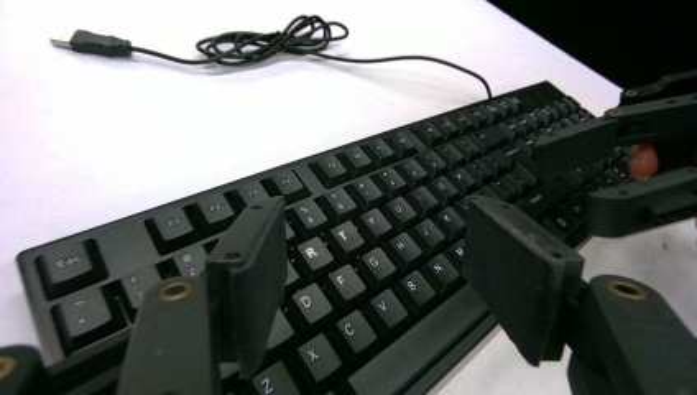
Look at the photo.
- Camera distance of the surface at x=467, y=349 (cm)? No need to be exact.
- 16 cm
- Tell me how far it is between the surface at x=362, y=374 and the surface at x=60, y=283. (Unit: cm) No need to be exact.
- 12 cm
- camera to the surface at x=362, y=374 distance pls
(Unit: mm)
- 138 mm
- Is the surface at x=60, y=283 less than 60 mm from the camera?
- No
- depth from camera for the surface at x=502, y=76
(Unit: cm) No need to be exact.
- 39 cm
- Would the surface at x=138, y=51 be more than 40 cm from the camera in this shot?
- No
